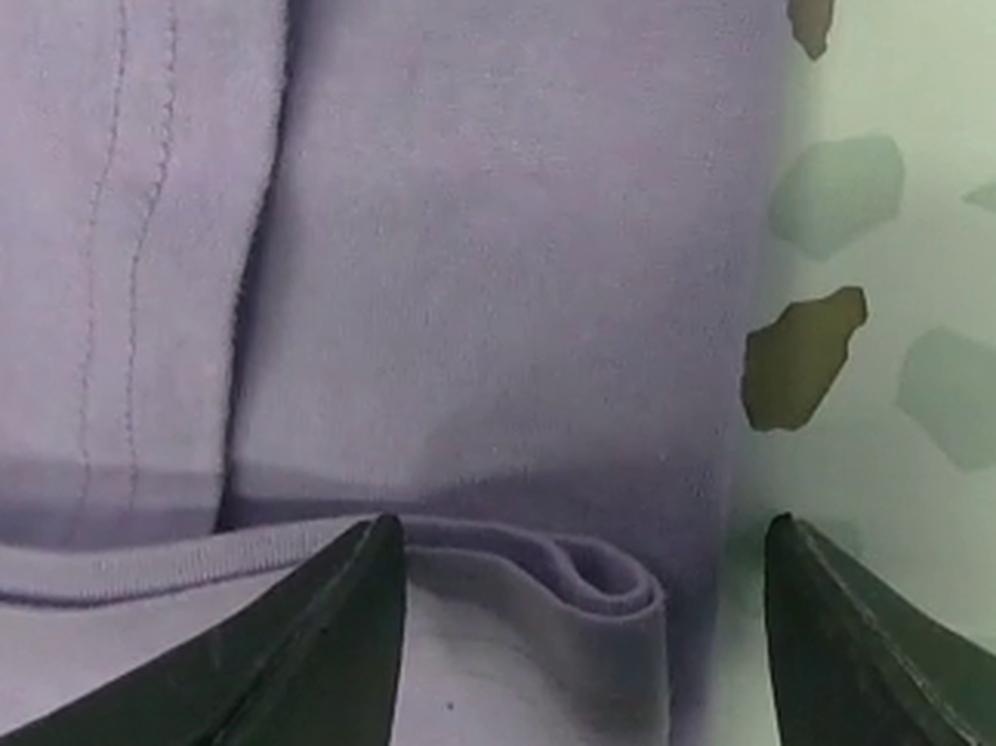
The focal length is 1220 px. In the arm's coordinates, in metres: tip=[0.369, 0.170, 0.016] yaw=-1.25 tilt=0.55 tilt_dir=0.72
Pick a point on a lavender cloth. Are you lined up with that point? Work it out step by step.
Lavender cloth: pixel (97, 29)
Going straight down, the gripper lands at: (586, 540)
Error right in the image ~ -0.056 m
Error up in the image ~ 0.061 m
Image right, in the arm's axes = (cos(yaw), sin(yaw)) = (cos(-1.25), sin(-1.25)) = (0.315, -0.949)
Image up, in the arm's axes = (-sin(yaw), cos(yaw)) = (0.949, 0.315)
Move = error right * image right + error up * image up = -0.056 * (0.315, -0.949) + 0.061 * (0.949, 0.315) = (0.040, 0.072) m
New position = tip + move = (0.369, 0.170) + (0.040, 0.072) = (0.409, 0.242) m
Distance to move = sqrt(0.040**2 + 0.072**2) = 0.082 m
Lined up (within 0.02 m)? 0.082 >= 0.02, so no
